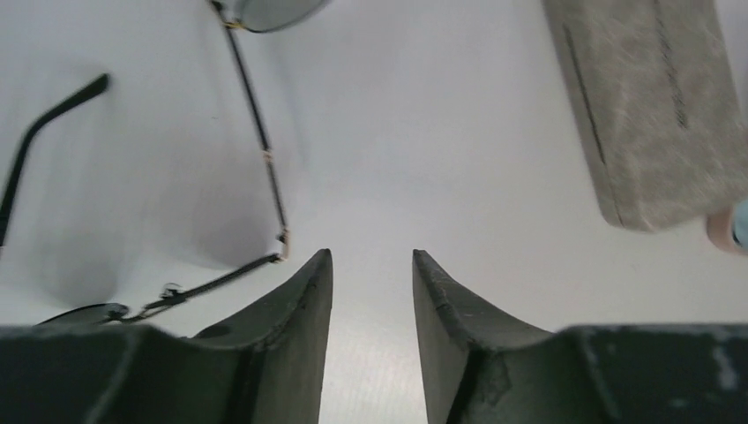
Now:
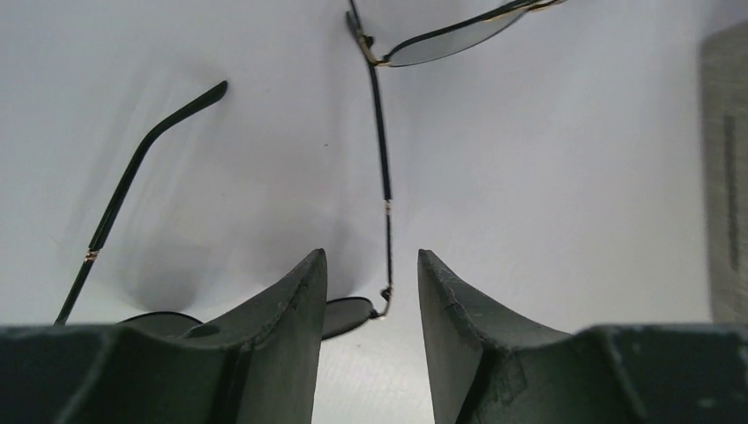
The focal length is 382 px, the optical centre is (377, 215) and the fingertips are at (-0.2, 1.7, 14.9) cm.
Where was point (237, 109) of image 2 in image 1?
[124, 98]
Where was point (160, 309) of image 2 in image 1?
[86, 303]
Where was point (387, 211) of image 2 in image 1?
[268, 159]
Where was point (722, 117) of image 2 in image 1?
[562, 29]
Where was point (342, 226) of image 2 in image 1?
[244, 191]
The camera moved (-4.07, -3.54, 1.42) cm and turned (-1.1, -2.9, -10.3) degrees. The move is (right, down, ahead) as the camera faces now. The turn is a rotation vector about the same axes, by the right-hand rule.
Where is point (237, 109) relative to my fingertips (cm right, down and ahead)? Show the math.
In image 1: (124, 98)
Lens distortion: small
Corrected for the turn = (124, 98) rotated by (1.1, 2.9, 10.3) degrees = (174, 53)
Shift in x = 174 - 237 = -63 px
Pixels from centre = 174 - 377 = -203 px
Depth = (focal length * move right - pixels from centre * move ahead) / shift = (382 * (-4.07) - (-203) * 1.42) / (-63) = (-1554.74 - (-288.26)) / (-63) = -1266.48 / (-63) = 20.1 cm
Right of the camera = (x - centre x) * depth / focal length = (237 - 377) * 20.1 / 382 = -7.4 cm
Down from the camera = (y - centre y) * depth / focal length = (109 - 215) * 20.1 / 382 = -5.6 cm
Offset = (right, down, depth) - fingertips = (-7.4, -5.6, 20.1) - (-0.2, 1.7, 14.9) = (-7.2, -7.3, 5.2) cm
Between the fingers? no
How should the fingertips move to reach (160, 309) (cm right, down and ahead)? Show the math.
In image 1: (86, 303)
Lens distortion: small
Corrected for the turn = (86, 303) rotated by (1.1, 2.9, 10.3) degrees = (106, 243)
Shift in y = 243 - 309 = -66 px
Pixels from centre = 243 - 215 = 28 px
Depth = (focal length * move down - pixels from centre * move ahead) / shift = (382 * (-3.54) - 28 * 1.42) / (-66) = (-1352.28 - 39.76) / (-66) = -1392.04 / (-66) = 21.1 cm
Right of the camera ~ -12.1 cm
Down from the camera ~ 5.3 cm
Offset = (right, down, depth) - fingertips = (-12.1, 5.3, 21.1) - (-0.2, 1.7, 14.9) = (-11.9, 3.6, 6.2) cm
Between the fingers? no
